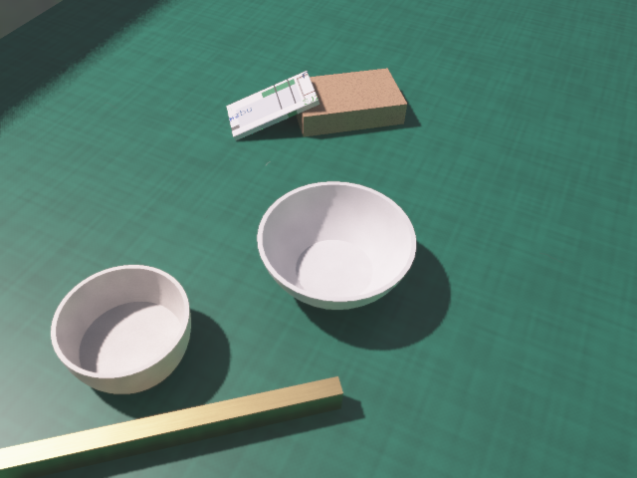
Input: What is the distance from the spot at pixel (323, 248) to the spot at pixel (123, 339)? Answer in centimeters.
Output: 14.4
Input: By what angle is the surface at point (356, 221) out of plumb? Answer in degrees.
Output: 37
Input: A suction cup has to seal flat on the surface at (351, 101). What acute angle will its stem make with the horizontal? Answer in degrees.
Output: 90
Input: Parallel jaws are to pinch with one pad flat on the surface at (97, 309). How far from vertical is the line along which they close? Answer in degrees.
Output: 72
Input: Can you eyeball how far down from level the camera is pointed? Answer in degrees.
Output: 49
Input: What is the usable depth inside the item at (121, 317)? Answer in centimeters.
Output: 2.8
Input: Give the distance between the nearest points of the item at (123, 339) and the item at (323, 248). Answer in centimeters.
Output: 5.0
